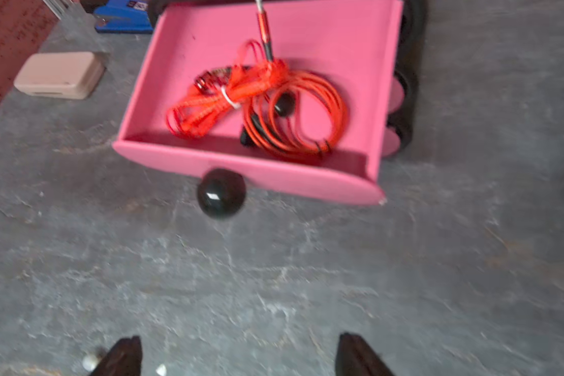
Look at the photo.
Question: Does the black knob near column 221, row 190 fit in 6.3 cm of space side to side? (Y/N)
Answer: Y.

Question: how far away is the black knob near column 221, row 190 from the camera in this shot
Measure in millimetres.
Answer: About 198 mm.

